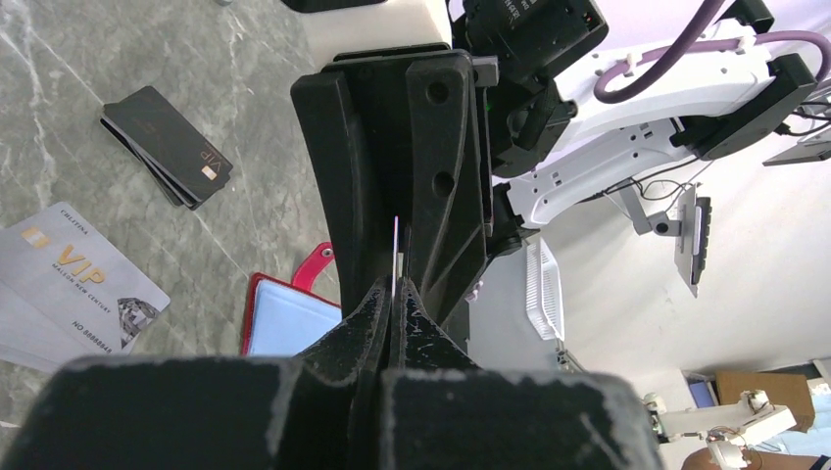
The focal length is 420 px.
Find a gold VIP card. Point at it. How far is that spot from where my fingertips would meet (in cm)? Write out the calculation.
Where the fingertips would meet: at (397, 287), depth ≈ 14.9 cm
Gold VIP card: at (65, 269), depth ≈ 23.5 cm
Ahead = object depth - fingertip depth = 23.5 - 14.9 = 8.6 cm
Right of the fingertips ≈ -19.1 cm
Down from the fingertips ≈ 0.1 cm
Distance = √(ahead² + right² + down²) = √(8.6² + (-19.1)² + 0.1²) = 20.9 cm
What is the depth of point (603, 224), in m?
1.26
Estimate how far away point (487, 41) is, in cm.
22.1
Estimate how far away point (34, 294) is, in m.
0.22
